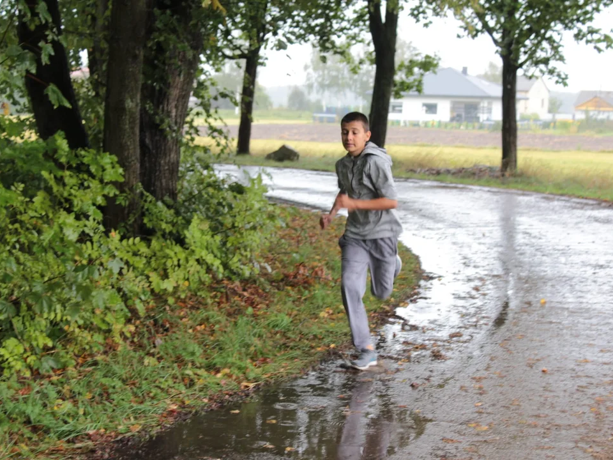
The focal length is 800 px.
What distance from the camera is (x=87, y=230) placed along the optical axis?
6534mm

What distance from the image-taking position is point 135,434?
4.85 m

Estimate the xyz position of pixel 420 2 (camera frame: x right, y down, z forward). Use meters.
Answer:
(2.63, -5.25, 18.50)

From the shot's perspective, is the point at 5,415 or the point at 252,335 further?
the point at 252,335

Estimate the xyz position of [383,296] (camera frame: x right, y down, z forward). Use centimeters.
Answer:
(62, 53, 647)

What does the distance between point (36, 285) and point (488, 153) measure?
145ft

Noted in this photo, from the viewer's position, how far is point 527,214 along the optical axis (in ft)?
53.3

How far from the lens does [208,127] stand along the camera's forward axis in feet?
31.7

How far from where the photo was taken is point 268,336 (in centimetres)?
698

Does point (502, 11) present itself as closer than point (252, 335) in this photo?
No

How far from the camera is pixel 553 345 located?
684 centimetres

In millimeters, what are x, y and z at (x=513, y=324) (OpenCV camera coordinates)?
(1963, 892, 7604)

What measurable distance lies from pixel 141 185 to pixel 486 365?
3.82 metres

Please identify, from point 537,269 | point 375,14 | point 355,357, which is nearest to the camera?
point 355,357

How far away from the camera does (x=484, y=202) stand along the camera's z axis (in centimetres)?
1850

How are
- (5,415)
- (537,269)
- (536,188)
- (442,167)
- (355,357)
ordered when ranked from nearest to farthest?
(5,415), (355,357), (537,269), (536,188), (442,167)

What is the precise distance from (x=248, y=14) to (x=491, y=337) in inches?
204

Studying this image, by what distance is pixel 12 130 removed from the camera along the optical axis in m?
6.41

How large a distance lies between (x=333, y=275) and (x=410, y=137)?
202ft

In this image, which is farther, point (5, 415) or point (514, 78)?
point (514, 78)

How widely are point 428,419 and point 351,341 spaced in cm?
182

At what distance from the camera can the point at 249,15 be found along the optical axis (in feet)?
33.1

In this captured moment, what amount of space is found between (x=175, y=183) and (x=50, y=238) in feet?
9.37
